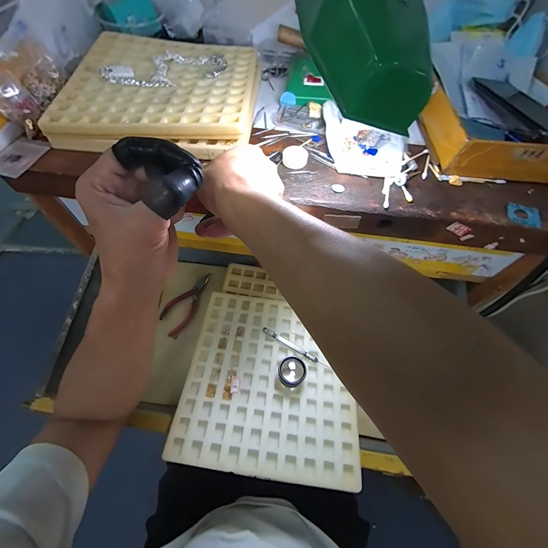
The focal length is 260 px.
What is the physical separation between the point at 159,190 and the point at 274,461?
35.4cm

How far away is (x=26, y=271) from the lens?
54.43 inches

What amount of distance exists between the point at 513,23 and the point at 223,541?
850mm

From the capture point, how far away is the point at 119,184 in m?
0.19

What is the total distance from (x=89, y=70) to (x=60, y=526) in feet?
1.85

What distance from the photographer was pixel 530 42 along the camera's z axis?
0.40 metres

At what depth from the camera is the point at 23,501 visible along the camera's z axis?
0.23 meters

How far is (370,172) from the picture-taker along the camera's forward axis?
34.3 cm

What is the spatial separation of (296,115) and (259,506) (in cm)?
59.0

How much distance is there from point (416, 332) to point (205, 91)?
1.375 ft

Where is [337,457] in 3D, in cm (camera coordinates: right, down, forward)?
(8.5, 24.5, 35.1)

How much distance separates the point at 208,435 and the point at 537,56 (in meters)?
0.75

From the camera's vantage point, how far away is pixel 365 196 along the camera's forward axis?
32.6cm

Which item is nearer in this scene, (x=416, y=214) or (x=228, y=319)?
(x=416, y=214)

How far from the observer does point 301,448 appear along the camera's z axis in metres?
0.36

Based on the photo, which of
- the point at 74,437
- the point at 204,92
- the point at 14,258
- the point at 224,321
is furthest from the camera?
the point at 14,258

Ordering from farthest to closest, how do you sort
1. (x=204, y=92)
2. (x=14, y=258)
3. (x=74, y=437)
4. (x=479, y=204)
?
(x=14, y=258), (x=204, y=92), (x=479, y=204), (x=74, y=437)

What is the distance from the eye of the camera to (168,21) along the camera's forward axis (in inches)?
19.19

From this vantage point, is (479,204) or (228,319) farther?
(228,319)

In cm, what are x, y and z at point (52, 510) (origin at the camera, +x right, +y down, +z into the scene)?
(-20.1, 21.4, 23.8)

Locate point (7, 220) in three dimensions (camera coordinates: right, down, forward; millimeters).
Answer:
(-1548, -313, 1530)

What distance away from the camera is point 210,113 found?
1.127 ft

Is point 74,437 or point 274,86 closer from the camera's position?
point 74,437
